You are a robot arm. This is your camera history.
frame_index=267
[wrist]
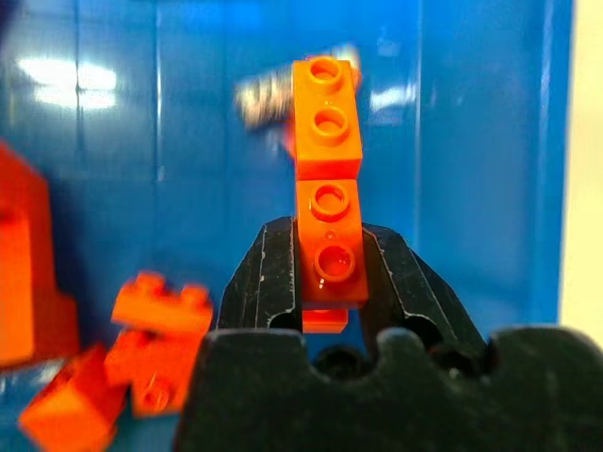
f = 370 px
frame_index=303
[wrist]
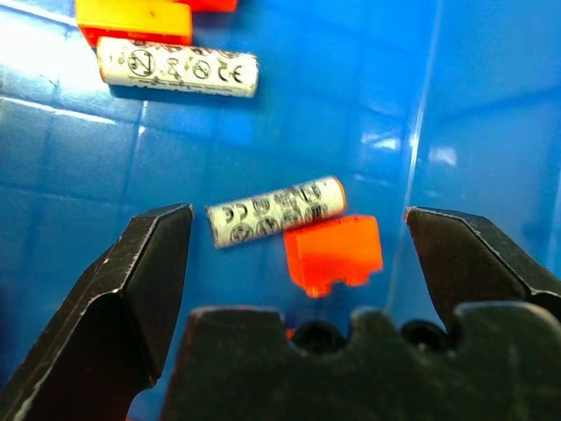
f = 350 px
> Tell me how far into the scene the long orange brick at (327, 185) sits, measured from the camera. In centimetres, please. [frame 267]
Somewhere near 9.6 cm.
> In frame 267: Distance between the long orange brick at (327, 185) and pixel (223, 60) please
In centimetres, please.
Around 7.0 cm.
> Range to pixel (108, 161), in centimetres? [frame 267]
12.5 cm, roughly.
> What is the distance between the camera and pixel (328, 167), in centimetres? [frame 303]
About 13.1 cm.
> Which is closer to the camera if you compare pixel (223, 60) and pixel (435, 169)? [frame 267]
Pixel (223, 60), by the look of it.
